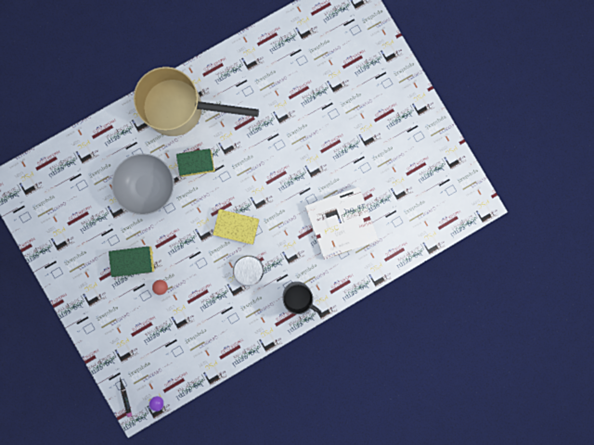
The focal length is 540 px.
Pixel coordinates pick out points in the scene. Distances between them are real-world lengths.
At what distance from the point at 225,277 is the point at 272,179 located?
30.7cm

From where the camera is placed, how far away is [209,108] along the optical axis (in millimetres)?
1436

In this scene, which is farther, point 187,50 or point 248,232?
point 187,50

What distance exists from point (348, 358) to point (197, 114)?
126.9 cm

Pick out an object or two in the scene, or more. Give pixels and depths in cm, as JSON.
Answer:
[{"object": "mug", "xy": [299, 298], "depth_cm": 151.4}, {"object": "sponge", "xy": [131, 261], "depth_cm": 147.8}, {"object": "can", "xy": [248, 271], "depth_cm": 148.3}, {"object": "bowl", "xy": [142, 184], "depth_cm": 151.6}]

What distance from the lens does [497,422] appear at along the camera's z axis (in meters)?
2.27

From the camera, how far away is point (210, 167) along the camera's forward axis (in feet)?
4.90

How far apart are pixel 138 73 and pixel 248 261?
1.22 metres

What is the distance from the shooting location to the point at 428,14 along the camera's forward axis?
7.681 feet

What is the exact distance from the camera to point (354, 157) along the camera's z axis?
60.66 inches

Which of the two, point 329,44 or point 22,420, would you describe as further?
point 22,420

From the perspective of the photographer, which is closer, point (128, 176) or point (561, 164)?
point (128, 176)

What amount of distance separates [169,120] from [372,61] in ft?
1.99

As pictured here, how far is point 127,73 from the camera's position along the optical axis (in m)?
2.29

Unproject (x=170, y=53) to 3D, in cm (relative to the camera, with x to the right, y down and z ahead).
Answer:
(-54.0, -72.2, 230.1)

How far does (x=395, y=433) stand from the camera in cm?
225.7

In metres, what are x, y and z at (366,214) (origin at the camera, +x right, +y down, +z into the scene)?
(0.192, -0.022, 1.501)

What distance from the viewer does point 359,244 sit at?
4.909 ft
